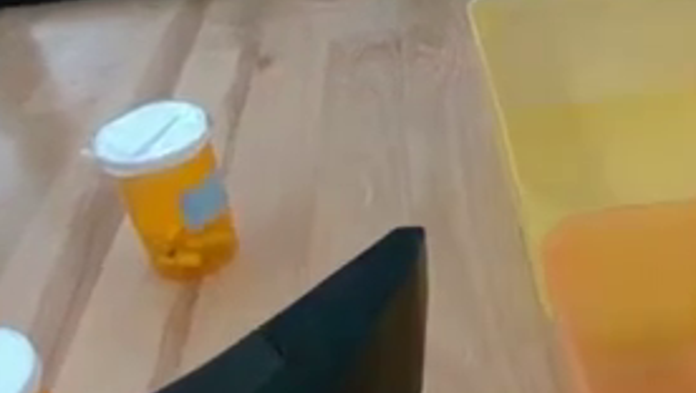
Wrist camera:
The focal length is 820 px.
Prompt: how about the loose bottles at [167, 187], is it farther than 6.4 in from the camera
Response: yes

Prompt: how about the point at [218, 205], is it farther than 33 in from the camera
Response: no

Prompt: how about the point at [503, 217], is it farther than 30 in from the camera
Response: no

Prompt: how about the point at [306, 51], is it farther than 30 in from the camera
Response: no

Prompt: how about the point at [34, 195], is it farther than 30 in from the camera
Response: no

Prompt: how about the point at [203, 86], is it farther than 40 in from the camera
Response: no

